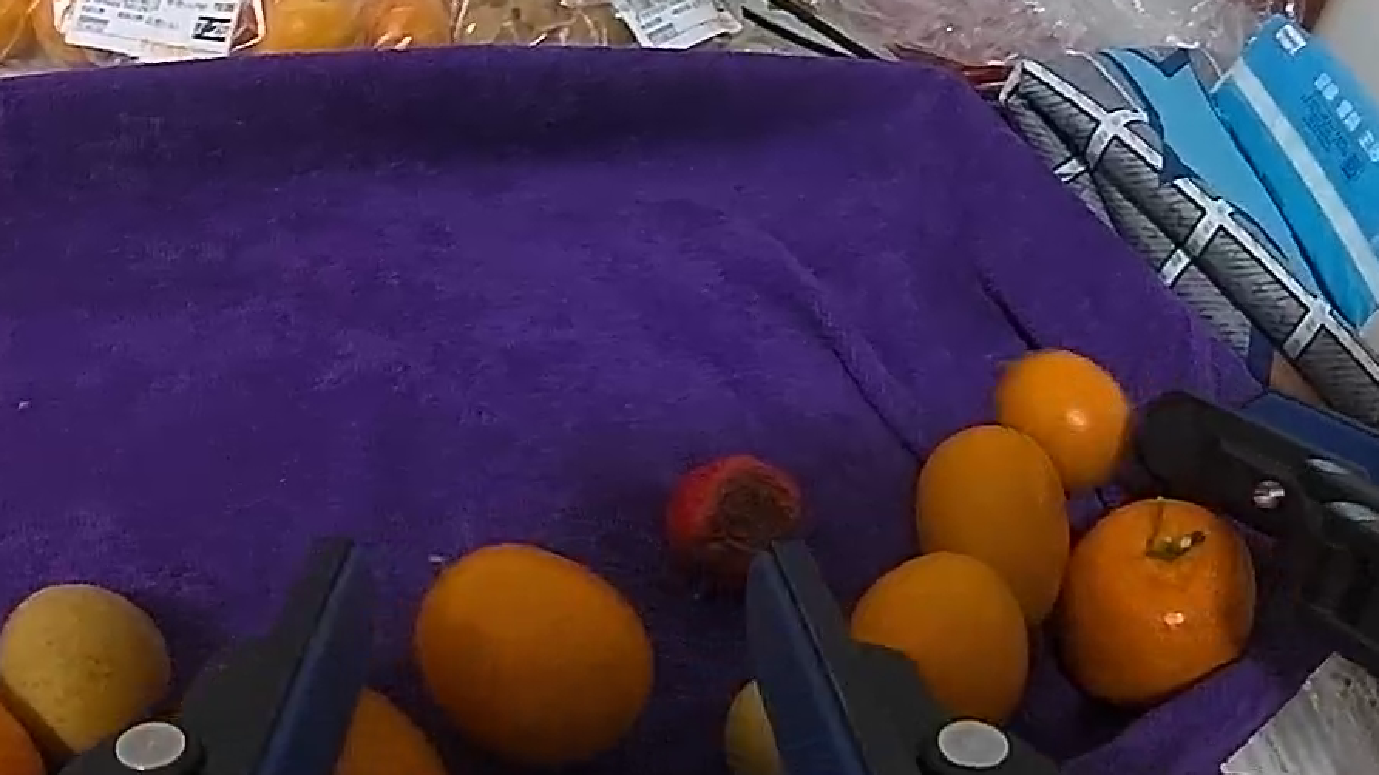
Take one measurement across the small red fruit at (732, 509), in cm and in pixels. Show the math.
Real size ≈ 2.3 cm
Opposite edges: (679, 557), (780, 468)
Size in the image = √((780 - 679)² + (557 - 468)²) = 135 px
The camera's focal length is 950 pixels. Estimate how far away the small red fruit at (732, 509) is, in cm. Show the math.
Depth = focal length × real size / size in the image = 950 × 2.3 / 135 = 16.2 cm
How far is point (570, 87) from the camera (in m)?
0.243
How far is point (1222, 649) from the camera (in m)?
0.138
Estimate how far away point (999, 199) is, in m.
0.254
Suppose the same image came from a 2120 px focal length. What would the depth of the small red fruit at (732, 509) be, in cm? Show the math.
Depth = focal length × real size / size in the image = 2120 × 2.3 / 135 = 36.1 cm
